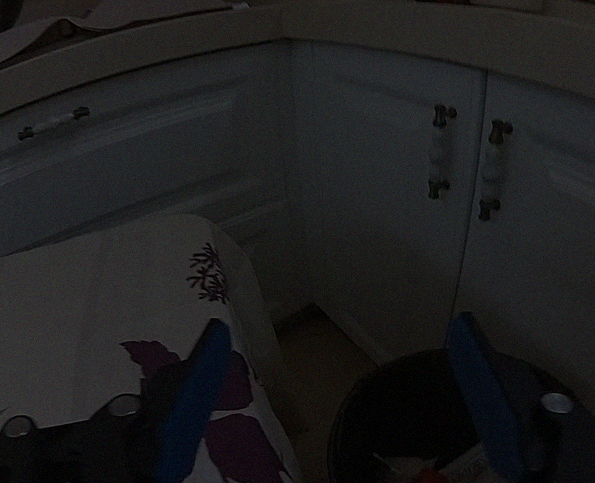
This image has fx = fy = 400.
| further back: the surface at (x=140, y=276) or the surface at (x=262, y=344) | The surface at (x=262, y=344). |
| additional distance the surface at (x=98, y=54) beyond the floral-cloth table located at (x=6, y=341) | 23 cm. |
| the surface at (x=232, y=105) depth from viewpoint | 65 cm. |
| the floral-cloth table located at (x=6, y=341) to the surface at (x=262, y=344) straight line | 31 cm. |
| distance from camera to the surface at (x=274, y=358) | 53 cm. |
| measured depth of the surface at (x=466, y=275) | 50 cm. |
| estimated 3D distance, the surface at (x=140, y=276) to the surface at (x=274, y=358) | 28 cm. |
